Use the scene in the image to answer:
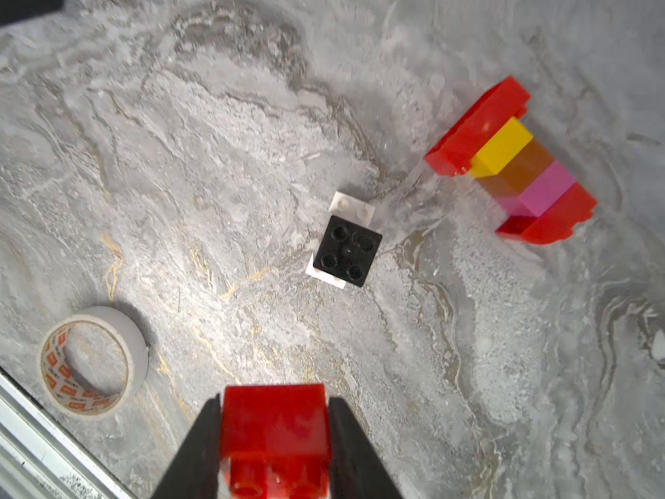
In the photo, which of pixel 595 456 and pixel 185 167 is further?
pixel 595 456

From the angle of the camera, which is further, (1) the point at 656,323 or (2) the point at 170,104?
(1) the point at 656,323

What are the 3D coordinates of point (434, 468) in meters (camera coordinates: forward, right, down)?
(0.294, 0.082, 0.171)

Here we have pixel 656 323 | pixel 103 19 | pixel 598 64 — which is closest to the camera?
pixel 103 19

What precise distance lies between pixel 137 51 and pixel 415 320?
0.31 metres

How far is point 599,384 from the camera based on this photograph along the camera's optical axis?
0.29m

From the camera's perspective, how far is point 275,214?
0.26 m

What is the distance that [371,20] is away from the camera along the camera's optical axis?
0.25 metres

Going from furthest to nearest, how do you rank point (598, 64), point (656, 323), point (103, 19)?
1. point (656, 323)
2. point (598, 64)
3. point (103, 19)

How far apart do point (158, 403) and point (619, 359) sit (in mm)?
381

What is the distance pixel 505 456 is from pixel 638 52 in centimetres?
30.3

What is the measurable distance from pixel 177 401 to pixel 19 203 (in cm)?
22.3

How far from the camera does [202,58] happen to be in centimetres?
24.1

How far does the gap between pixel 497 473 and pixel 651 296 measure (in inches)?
6.87

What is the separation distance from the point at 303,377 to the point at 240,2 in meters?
0.29

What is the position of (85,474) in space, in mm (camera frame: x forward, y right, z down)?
(278, -237, 203)

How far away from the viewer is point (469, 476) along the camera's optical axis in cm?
29.7

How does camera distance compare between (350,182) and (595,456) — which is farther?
(595,456)

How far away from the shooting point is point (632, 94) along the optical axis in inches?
10.58

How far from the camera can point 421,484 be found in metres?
0.29

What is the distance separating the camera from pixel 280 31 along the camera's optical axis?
9.57 inches

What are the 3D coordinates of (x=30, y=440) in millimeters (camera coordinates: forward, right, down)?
(270, -293, 174)

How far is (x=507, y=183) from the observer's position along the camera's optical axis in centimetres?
23.8
